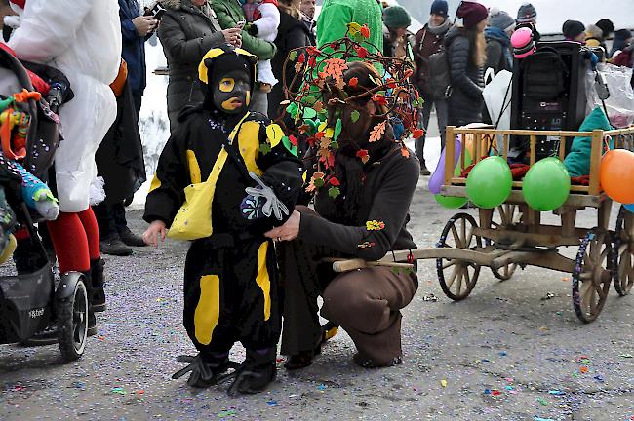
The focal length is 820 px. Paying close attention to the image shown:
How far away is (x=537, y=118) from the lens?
476 cm

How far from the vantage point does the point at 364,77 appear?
3449 mm

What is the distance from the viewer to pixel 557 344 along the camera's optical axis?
157 inches

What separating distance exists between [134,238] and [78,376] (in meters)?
2.81

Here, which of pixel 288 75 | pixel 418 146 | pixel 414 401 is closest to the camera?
pixel 414 401

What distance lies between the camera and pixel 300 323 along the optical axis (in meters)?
3.54

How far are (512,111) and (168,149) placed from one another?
7.76 ft

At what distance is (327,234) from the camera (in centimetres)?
333

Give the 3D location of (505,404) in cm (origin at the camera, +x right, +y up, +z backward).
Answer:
(74, -76, -323)

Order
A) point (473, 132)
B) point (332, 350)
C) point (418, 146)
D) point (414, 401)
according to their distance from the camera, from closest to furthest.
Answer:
point (414, 401), point (332, 350), point (473, 132), point (418, 146)

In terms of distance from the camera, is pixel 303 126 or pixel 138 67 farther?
pixel 138 67

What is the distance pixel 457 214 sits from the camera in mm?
4949

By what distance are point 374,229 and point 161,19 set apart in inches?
124

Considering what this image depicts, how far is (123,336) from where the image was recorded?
4090mm

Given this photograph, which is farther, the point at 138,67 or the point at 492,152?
the point at 138,67

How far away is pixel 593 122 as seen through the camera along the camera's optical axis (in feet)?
14.7

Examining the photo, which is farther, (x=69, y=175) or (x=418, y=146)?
(x=418, y=146)

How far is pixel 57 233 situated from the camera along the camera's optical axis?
12.6 ft

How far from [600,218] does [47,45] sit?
3.05 m

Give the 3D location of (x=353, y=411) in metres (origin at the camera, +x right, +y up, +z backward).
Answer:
(0.14, -0.77, -3.14)

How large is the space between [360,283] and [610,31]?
9012 mm

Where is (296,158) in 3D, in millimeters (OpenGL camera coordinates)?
(-83, 206, -3254)

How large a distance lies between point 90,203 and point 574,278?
2.50 meters
